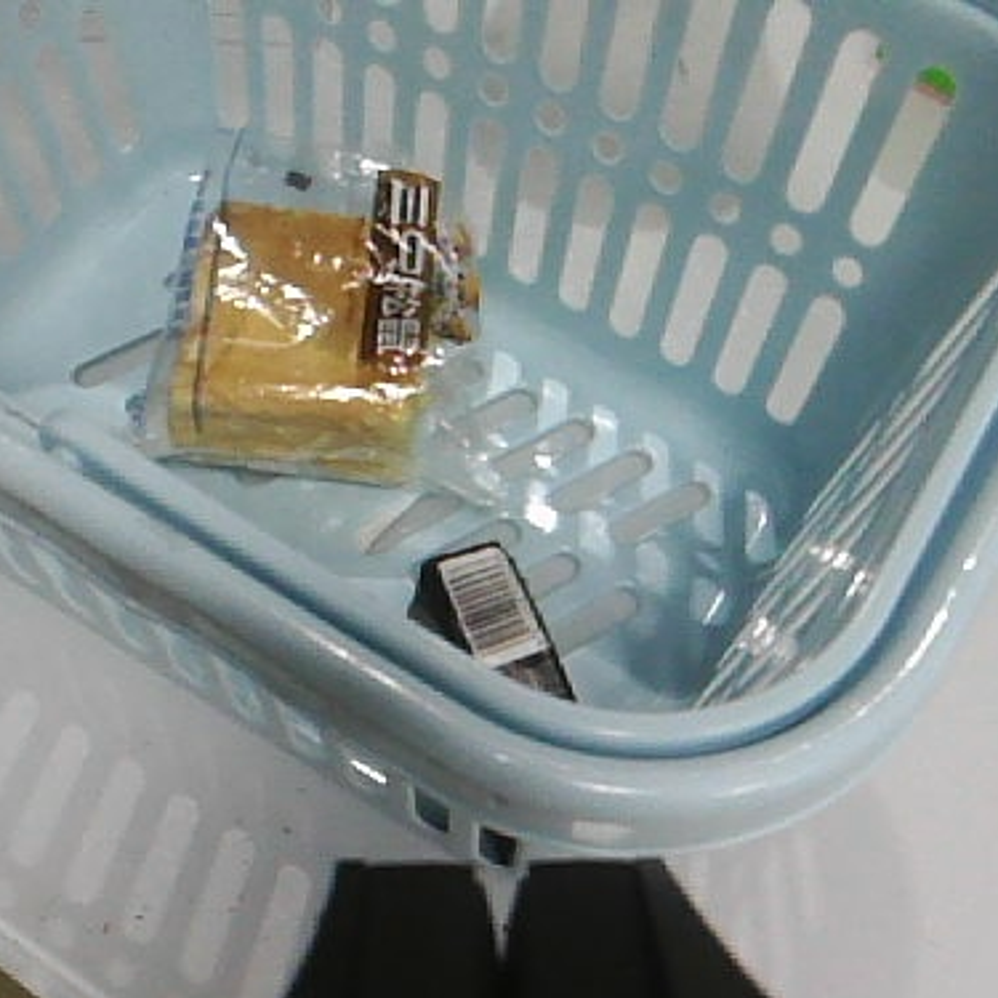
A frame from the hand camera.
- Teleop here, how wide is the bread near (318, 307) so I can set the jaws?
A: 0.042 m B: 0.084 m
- B
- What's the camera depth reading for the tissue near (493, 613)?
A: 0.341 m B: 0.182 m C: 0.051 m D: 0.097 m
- A
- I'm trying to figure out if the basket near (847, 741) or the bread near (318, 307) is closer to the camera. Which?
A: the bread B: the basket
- B
